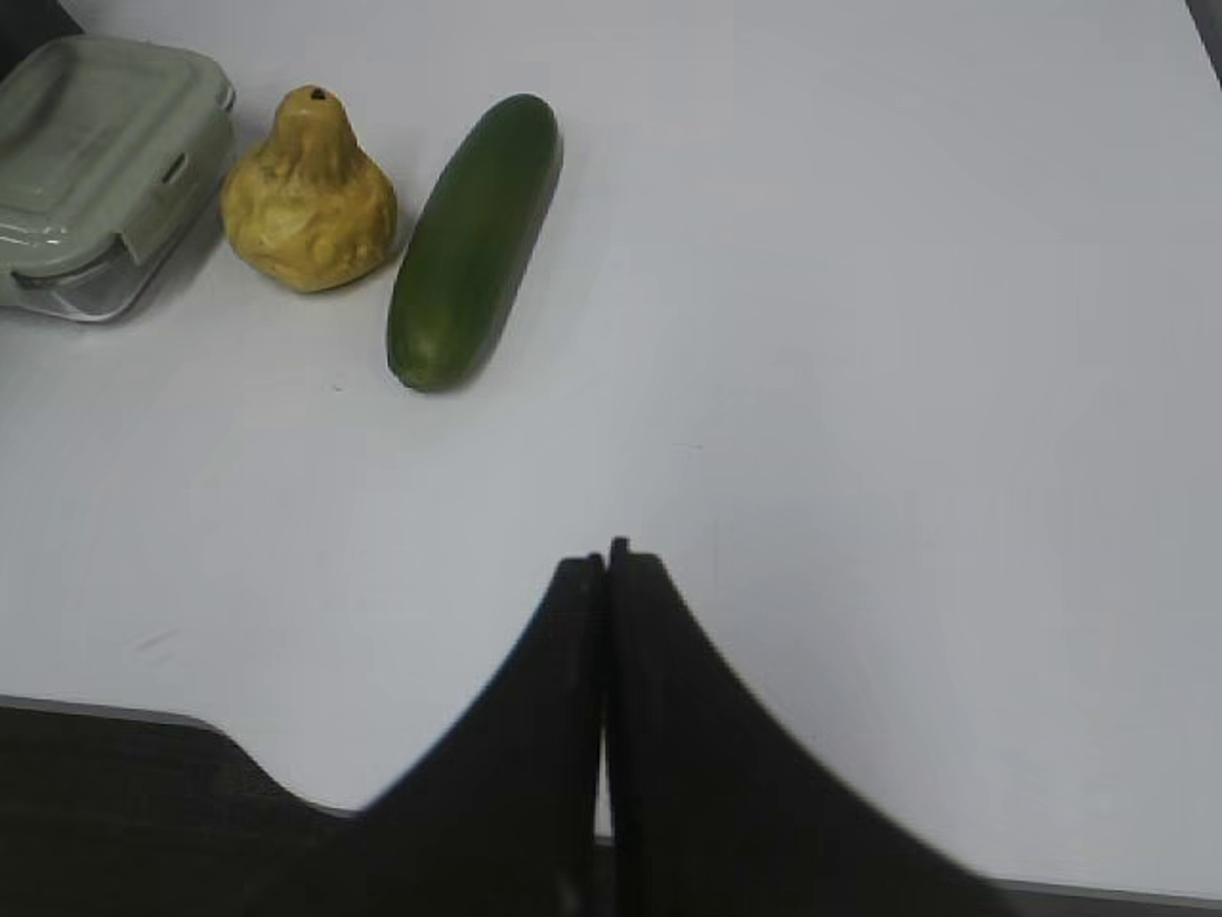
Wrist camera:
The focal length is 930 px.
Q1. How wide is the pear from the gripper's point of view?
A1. To fit around the pear, the fingers should spread 71 mm.

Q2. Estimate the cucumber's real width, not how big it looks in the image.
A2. The real-world width of the cucumber is close to 53 mm.

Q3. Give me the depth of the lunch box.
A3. From the look of it, the lunch box is 402 mm from the camera.

